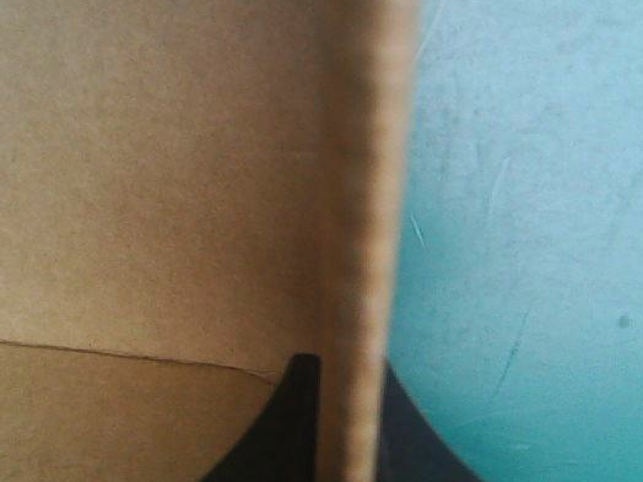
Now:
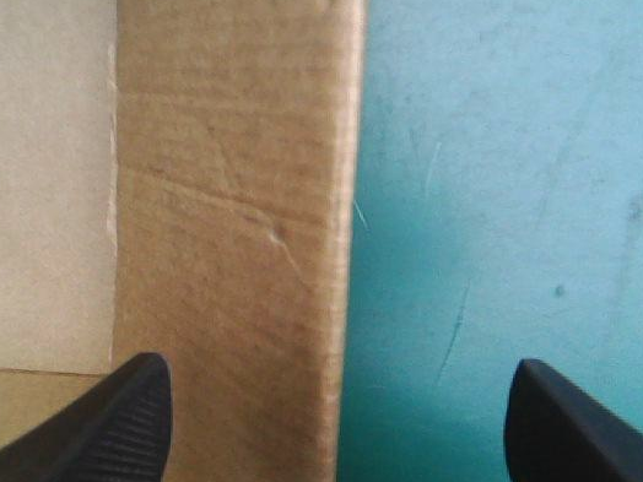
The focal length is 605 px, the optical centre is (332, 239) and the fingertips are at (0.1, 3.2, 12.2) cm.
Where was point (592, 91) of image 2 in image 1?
out of view
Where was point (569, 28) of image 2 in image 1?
out of view
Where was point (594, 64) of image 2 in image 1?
out of view
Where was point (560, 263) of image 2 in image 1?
[626, 291]
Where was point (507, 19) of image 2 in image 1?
[588, 30]
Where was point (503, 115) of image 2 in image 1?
[577, 133]
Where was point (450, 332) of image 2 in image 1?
[506, 359]
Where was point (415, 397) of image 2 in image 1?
[464, 425]
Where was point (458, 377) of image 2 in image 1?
[510, 405]
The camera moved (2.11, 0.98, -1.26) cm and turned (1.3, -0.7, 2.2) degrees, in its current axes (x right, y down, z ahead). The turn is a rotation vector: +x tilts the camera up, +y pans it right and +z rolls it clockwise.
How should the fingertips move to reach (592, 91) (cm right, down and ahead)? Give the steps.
Same point in image 1: out of view, so can't triangulate
Depth ~ 20.3 cm
Right of the camera = (x - centre x) * depth / focal length = (592 - 332) * 20.3 / 605 = 8.7 cm
Down from the camera = (y - centre y) * depth / focal length = (91 - 239) * 20.3 / 605 = -5.0 cm
Offset = (right, down, depth) - fingertips = (8.7, -5.0, 20.3) - (0.1, 3.2, 12.2) = (8.6, -8.2, 8.1) cm
Would the fingertips close on that exact spot? no
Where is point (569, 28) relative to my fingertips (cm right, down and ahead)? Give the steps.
Same point in image 1: out of view, so can't triangulate
Depth ~ 20.0 cm
Right of the camera = (x - centre x) * depth / focal length = (569 - 332) * 20.0 / 605 = 7.8 cm
Down from the camera = (y - centre y) * depth / focal length = (28 - 239) * 20.0 / 605 = -7.0 cm
Offset = (right, down, depth) - fingertips = (7.8, -7.0, 20.0) - (0.1, 3.2, 12.2) = (7.7, -10.2, 7.8) cm
Would the fingertips close on that exact spot? no
